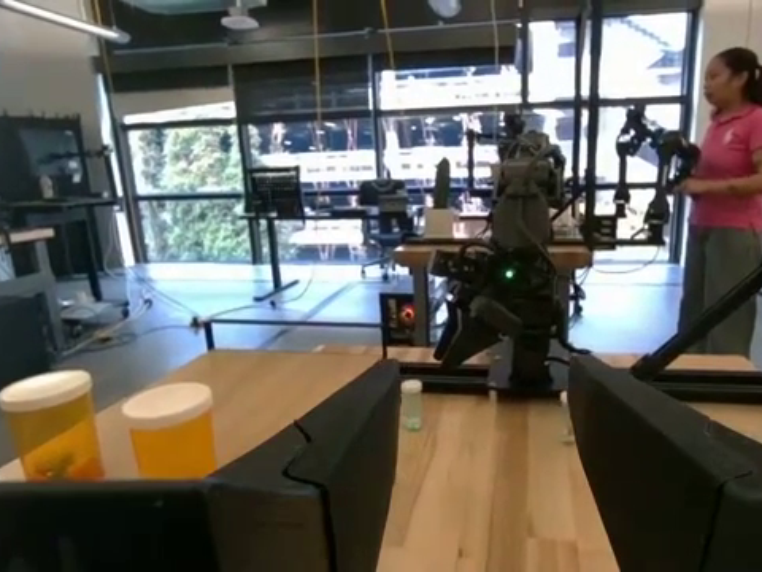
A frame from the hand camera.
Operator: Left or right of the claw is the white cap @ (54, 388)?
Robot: The answer is left.
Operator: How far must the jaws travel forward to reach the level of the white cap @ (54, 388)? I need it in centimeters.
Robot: Approx. 17.1 cm.
